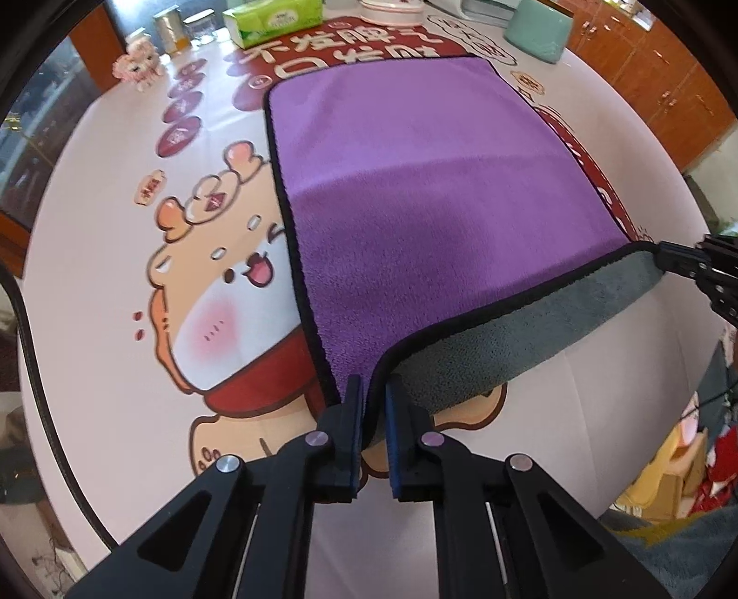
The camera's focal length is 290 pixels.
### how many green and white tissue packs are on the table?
just one

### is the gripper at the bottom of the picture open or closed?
it's nearly closed, with the edge of the cloth between its fingers.

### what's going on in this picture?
two grippers are holding corners of a purple cloth with black edging and lifting one side to show its grey underside, on a round table with a cartoon animal printed on it.

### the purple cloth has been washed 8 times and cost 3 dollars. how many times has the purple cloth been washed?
8 times

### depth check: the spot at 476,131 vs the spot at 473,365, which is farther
spot at 476,131

